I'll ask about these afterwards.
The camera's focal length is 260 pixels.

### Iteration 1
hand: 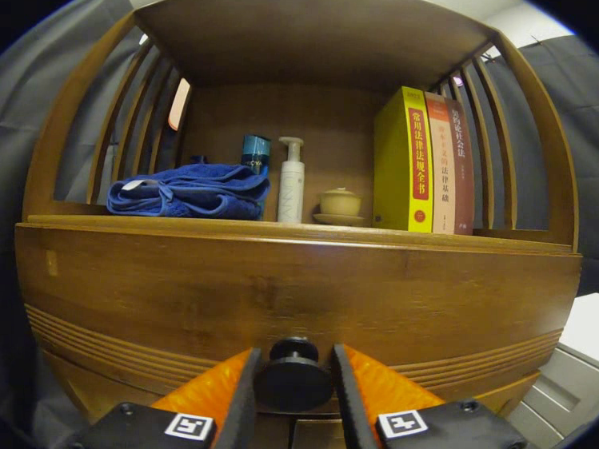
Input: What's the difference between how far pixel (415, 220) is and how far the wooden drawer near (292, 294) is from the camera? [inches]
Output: 8.8
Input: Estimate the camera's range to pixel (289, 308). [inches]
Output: 5.2

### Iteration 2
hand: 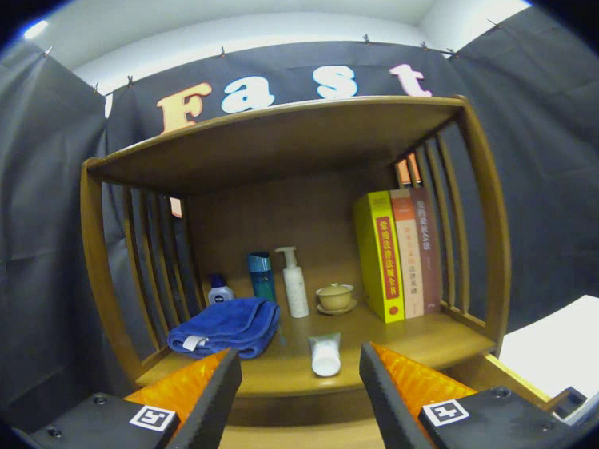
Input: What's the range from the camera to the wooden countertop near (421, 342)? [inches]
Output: 13.0

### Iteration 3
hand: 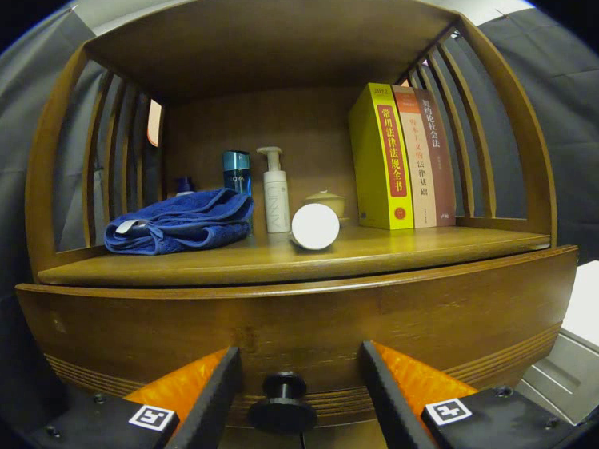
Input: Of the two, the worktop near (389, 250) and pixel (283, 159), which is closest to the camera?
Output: worktop near (389, 250)
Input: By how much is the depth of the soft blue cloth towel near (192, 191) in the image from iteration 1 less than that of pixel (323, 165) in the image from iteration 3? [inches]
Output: 10.7
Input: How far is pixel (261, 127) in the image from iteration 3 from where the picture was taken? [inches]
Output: 20.5
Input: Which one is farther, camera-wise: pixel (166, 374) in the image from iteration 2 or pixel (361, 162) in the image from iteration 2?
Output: pixel (361, 162) in the image from iteration 2
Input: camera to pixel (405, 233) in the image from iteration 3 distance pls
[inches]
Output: 11.6
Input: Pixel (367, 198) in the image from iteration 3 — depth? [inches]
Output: 17.9
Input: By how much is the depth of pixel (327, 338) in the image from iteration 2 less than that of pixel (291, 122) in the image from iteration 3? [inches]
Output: 6.2
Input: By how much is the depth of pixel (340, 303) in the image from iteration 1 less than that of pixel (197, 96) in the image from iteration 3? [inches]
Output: 14.2
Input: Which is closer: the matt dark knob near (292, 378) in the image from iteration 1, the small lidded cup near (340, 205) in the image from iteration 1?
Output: matt dark knob
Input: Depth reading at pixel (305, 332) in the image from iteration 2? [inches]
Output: 18.2
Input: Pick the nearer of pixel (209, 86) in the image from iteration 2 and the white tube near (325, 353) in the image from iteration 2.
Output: white tube near (325, 353) in the image from iteration 2
